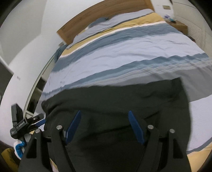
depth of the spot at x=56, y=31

119.5 cm

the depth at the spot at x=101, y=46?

68.0 cm

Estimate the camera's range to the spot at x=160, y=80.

27.1 cm

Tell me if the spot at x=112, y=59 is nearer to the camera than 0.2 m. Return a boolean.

false

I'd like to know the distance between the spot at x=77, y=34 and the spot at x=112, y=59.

130.9 cm

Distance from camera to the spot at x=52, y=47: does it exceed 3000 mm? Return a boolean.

false

